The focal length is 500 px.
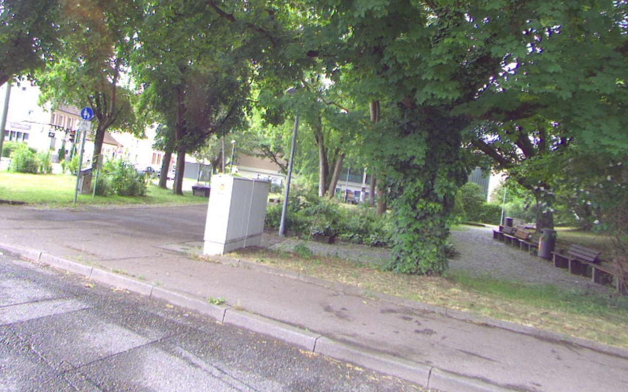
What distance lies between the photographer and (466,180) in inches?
359

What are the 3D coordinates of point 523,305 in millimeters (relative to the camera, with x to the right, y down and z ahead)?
(3139, 1581, 8136)

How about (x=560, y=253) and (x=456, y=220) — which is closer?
(x=456, y=220)

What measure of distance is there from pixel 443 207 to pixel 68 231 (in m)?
6.88

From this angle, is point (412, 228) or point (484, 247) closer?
point (412, 228)

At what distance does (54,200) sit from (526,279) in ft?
42.6

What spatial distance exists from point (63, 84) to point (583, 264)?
2408 cm

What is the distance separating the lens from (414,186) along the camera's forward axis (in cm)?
875

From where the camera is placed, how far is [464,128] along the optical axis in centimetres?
879

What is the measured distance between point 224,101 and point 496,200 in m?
50.7

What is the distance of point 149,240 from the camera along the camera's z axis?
31.5 feet

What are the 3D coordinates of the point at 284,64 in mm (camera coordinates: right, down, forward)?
(-661, -2821, 10975)

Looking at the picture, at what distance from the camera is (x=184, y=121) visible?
86.5 ft

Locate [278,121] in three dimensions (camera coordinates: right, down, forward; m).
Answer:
(-2.04, -4.04, 27.94)

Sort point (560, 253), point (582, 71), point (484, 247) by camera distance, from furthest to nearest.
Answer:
point (484, 247)
point (560, 253)
point (582, 71)

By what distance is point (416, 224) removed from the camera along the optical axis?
344 inches

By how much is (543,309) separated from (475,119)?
9.80ft

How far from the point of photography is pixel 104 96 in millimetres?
29164

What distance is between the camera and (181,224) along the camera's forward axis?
13660 mm

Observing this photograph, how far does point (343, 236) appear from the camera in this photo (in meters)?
15.7

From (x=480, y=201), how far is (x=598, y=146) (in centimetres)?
4004

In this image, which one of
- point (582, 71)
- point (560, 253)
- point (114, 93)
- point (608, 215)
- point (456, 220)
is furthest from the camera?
point (114, 93)

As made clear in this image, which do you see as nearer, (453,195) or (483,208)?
(453,195)
